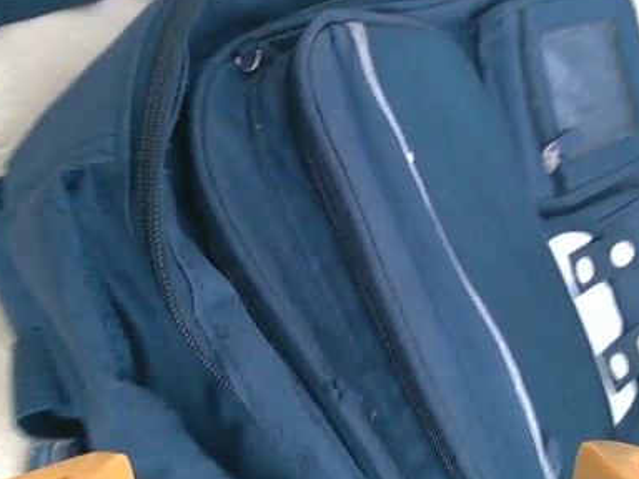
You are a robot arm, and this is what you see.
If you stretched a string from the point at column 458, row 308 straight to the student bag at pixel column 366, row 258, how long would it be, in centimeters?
4.7

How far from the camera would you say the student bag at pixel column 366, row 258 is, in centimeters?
20.8

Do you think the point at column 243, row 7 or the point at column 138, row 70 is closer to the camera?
point at column 138, row 70

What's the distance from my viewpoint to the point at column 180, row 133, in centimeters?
21.7

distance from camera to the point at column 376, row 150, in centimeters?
23.7

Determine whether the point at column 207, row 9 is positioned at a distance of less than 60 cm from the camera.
yes

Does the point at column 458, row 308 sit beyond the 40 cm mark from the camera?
no

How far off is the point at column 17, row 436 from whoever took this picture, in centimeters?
24.2

